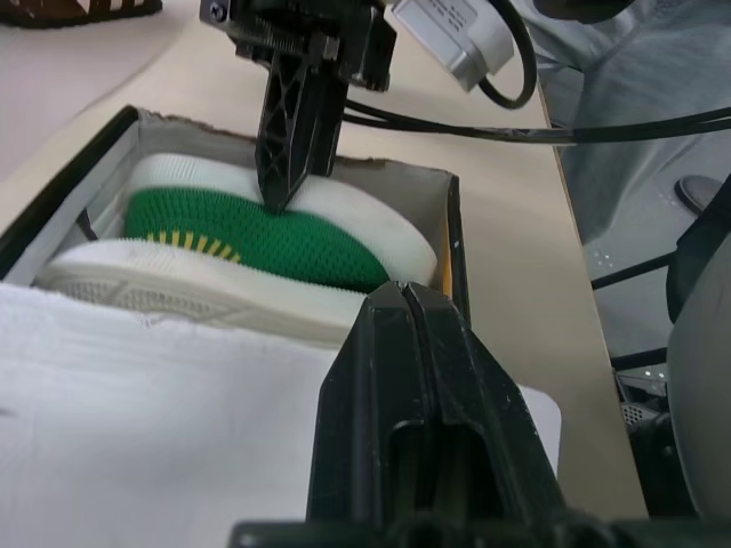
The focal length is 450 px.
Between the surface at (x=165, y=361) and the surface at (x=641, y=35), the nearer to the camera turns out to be the surface at (x=165, y=361).
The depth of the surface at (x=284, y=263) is 19.7 centimeters.
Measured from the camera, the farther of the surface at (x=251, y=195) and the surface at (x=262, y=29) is the surface at (x=251, y=195).
